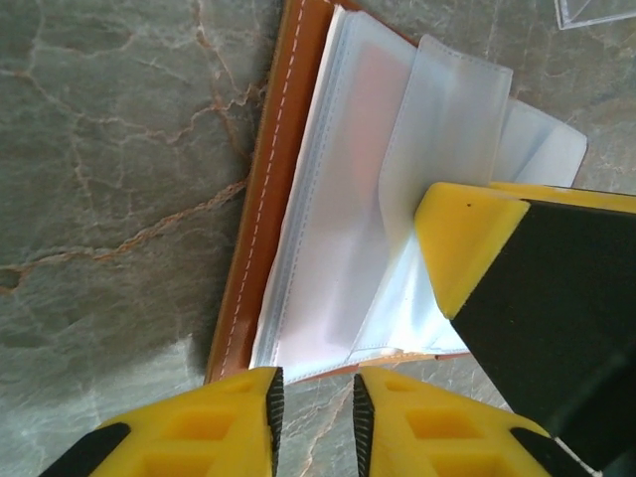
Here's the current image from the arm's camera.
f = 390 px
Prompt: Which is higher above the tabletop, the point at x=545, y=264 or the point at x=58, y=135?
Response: The point at x=545, y=264.

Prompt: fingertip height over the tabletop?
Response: 0.024 m.

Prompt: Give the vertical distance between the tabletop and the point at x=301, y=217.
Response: 0.000 m.

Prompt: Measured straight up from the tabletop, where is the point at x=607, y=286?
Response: 0.058 m.

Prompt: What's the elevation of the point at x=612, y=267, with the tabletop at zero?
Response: 0.057 m.

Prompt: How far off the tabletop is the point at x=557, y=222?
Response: 0.046 m.

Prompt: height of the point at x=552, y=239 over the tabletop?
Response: 0.046 m.

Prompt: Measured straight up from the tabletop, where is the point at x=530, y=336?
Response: 0.049 m.

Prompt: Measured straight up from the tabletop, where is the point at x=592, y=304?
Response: 0.057 m.

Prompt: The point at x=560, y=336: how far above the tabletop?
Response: 0.054 m.

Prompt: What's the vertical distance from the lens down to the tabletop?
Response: 0.087 m.

